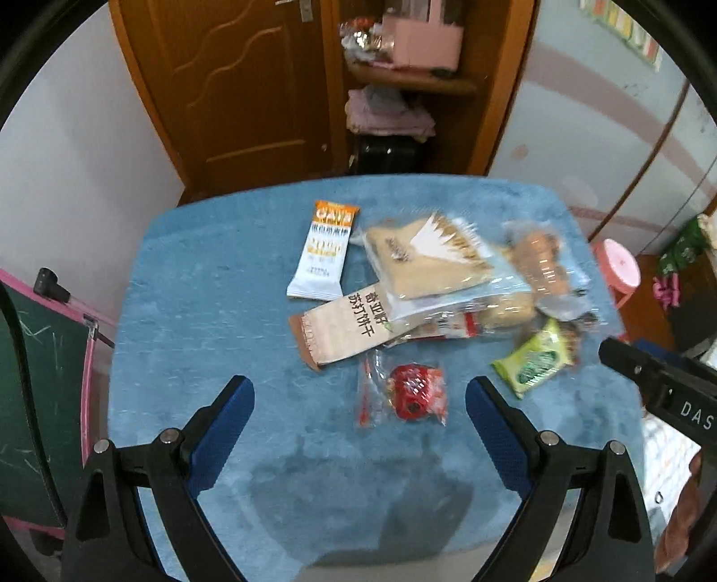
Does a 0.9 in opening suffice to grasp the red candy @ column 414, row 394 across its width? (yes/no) no
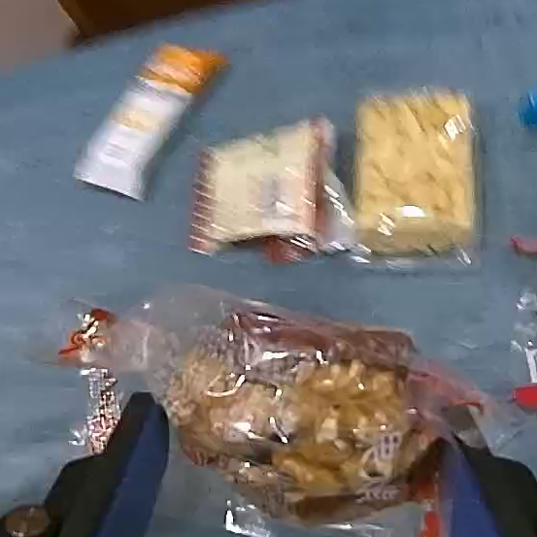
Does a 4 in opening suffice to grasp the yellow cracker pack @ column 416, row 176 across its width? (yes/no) yes
